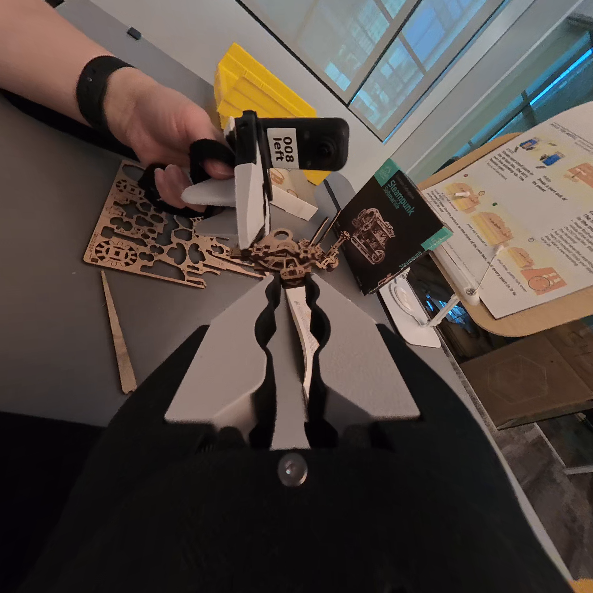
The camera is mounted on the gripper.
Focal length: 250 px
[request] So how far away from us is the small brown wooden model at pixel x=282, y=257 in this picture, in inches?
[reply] 6.1 in.
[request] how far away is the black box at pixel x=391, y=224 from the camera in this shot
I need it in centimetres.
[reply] Somewhere near 43.8 cm.
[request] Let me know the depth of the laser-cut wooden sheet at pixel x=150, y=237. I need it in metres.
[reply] About 0.252 m.
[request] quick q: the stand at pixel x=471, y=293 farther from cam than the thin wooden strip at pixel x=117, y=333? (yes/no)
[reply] yes
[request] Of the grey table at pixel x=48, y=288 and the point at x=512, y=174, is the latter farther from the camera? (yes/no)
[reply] yes
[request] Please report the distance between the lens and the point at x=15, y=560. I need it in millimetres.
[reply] Around 104 mm.
